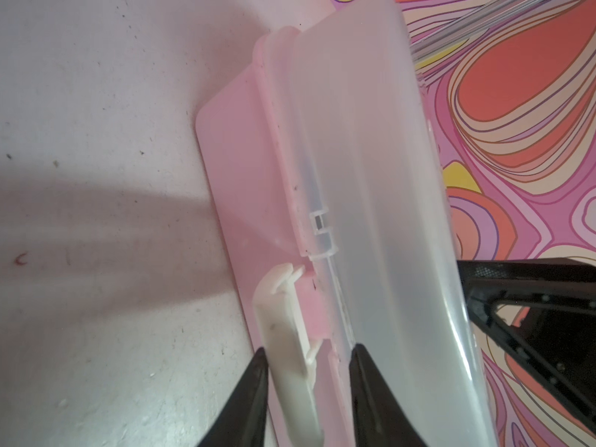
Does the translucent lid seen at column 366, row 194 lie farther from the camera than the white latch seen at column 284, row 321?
yes
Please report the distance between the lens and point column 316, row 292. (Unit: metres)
0.126 m
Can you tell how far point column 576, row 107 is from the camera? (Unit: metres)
0.483 m
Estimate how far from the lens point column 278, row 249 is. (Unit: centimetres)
14.1 cm
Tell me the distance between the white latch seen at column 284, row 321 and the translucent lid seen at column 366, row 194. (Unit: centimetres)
6.2 cm
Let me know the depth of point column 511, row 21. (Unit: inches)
21.5 in
